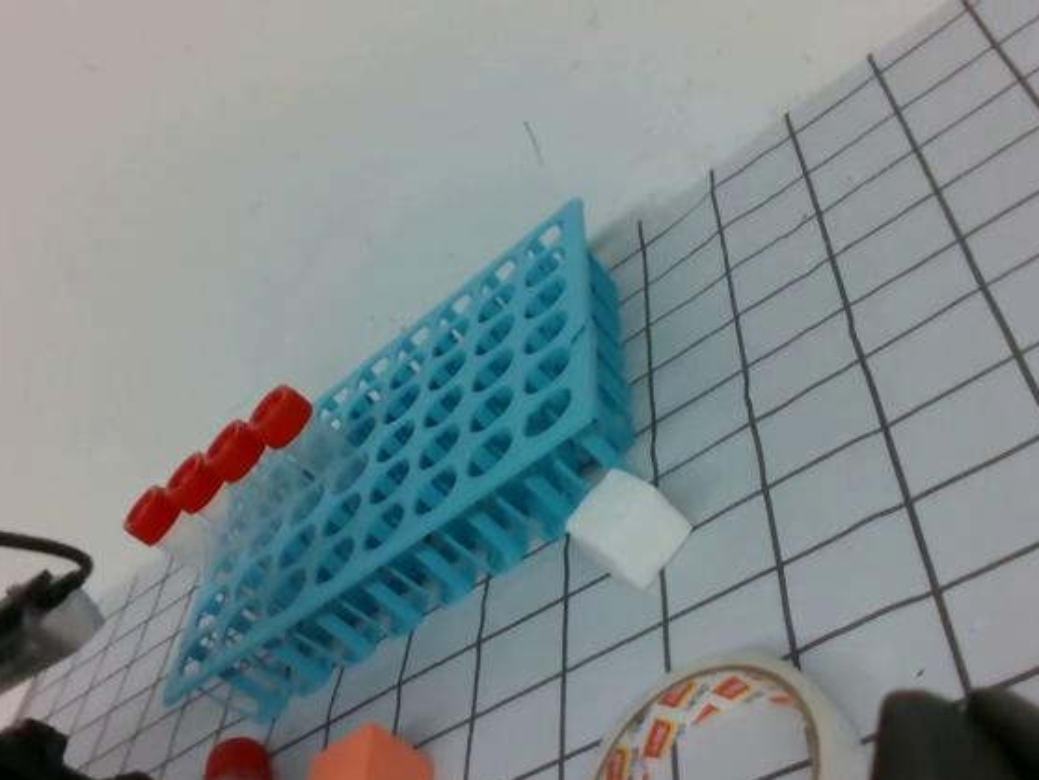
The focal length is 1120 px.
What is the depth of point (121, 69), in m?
0.583
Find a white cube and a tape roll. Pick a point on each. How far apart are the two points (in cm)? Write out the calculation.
White cube: at (626, 522), depth ~ 40.1 cm
Tape roll: at (721, 684), depth ~ 33.9 cm
Offset across the image ~ 5.0 cm
Depth offset = 40.1 - 33.9 = 6.2 cm
Total distance = sqrt(offset across the image**2 + depth offset**2) = sqrt(5.0**2 + 6.2**2) = 8.0 cm
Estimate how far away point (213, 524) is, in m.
0.568
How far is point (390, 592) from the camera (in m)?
0.482
